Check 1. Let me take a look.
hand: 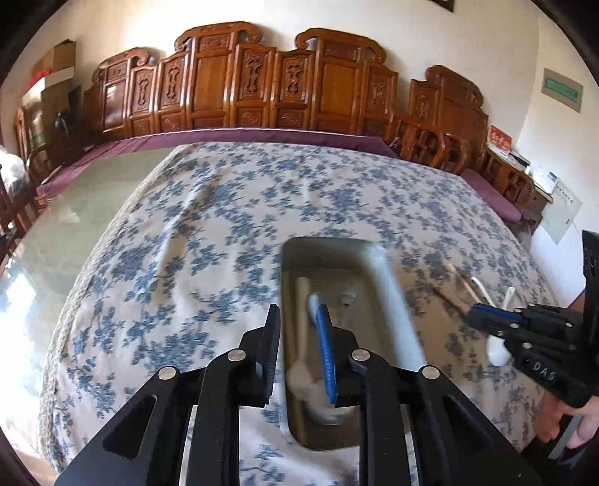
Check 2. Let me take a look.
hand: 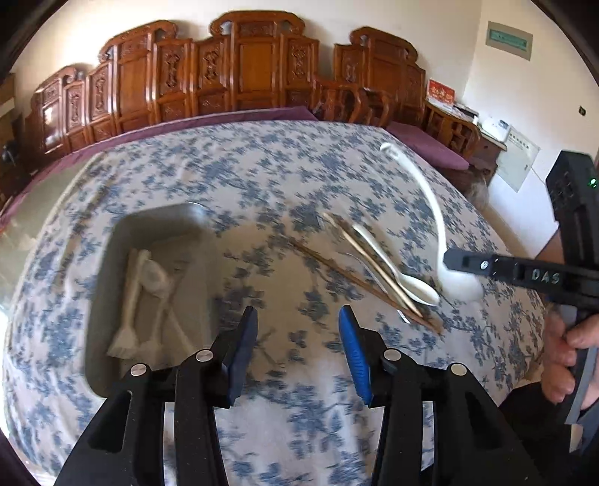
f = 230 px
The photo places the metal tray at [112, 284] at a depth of 19 cm.
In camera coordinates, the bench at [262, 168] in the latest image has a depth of 41 cm.
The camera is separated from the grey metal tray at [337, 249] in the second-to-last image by 27 cm.
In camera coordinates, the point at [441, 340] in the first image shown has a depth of 23 cm.
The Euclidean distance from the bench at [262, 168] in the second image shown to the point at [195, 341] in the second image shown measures 33 cm.
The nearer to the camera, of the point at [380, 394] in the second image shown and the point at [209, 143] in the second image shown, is the point at [380, 394] in the second image shown.
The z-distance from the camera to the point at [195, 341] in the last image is 19 cm.
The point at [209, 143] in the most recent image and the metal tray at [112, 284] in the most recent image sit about 41 cm from each other.
